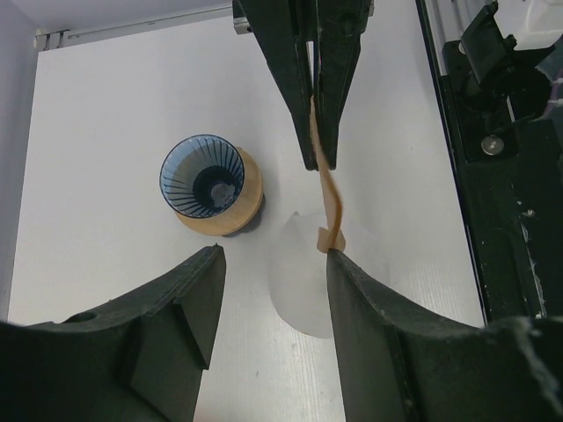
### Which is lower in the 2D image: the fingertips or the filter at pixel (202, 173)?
In the 2D image, the fingertips appear lower than the filter at pixel (202, 173).

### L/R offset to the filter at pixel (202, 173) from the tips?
That's 10.2 centimeters to the left.

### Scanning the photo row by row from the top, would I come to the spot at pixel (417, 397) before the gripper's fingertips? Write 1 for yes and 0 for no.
0.

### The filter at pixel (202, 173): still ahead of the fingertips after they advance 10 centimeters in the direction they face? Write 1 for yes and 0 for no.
1

